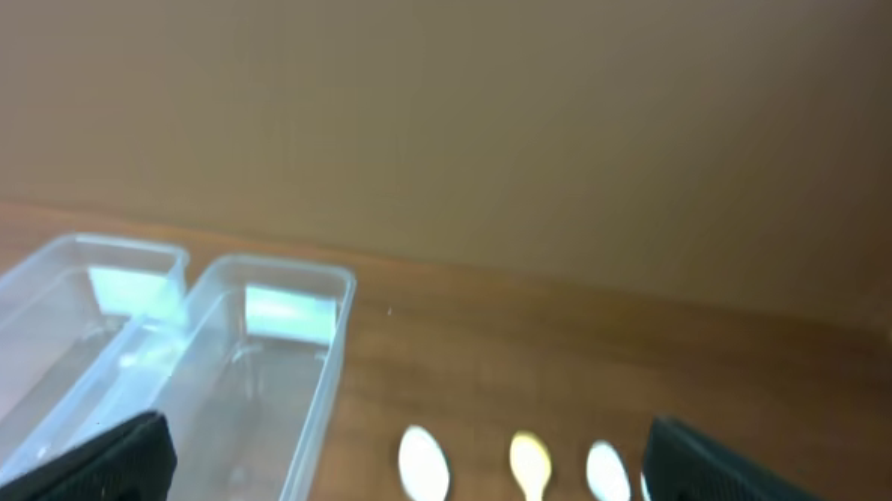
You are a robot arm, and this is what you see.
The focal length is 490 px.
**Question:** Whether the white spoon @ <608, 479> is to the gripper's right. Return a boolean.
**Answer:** true

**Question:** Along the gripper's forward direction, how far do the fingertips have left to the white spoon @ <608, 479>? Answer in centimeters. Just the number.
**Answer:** 21.1

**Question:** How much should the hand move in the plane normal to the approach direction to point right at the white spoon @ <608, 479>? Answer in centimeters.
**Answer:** right by 16.0 / down by 25.2

